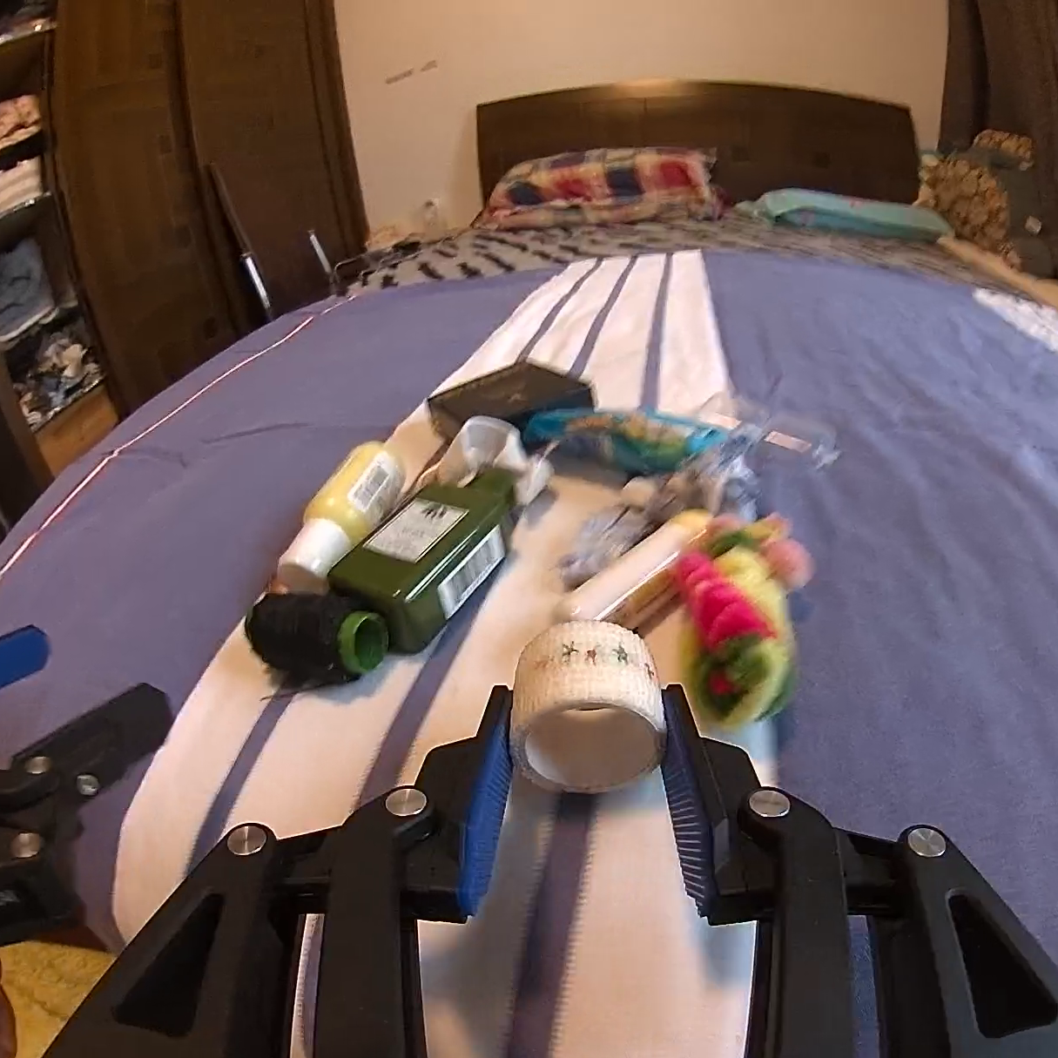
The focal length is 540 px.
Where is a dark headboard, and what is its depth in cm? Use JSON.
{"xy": [773, 135], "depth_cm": 119.5}
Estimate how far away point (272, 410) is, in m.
0.39
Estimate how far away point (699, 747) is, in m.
0.09
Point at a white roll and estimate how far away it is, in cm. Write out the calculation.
Pixel: (584, 713)
Edge pixels: (512, 707), (662, 707)
Span in the image = 662 - 512 = 150 px
Physical span ≈ 3.1 cm
Depth = focal length · physical span / span in the image = 540 · 3.1 / 150 = 11.2 cm
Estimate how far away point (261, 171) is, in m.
1.11
